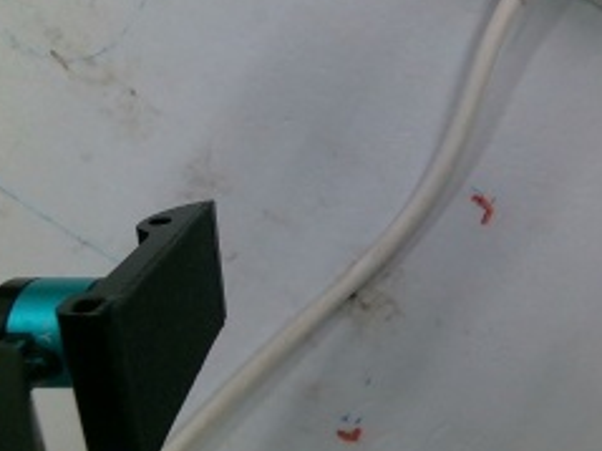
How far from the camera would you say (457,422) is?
194mm

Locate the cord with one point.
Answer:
(434, 177)

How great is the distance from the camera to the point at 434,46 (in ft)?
0.640

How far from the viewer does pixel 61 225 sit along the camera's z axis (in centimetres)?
22.9

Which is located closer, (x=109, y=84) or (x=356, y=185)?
(x=356, y=185)

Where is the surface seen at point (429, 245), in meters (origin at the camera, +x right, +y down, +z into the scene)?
(0.047, 0.007, 0.196)

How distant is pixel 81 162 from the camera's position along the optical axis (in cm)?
22.7

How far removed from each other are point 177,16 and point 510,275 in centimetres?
15.9

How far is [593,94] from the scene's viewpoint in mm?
182

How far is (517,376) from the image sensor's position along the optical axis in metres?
0.189

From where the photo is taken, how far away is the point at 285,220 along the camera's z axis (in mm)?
208

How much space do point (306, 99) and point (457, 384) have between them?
0.391 ft

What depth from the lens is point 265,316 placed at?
21.0 cm

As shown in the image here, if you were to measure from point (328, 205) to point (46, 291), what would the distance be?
0.419ft

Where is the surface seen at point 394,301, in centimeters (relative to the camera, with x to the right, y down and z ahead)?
(3.5, 2.8, 19.9)

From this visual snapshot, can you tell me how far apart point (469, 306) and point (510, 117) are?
0.070 m

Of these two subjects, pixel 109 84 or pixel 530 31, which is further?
pixel 109 84
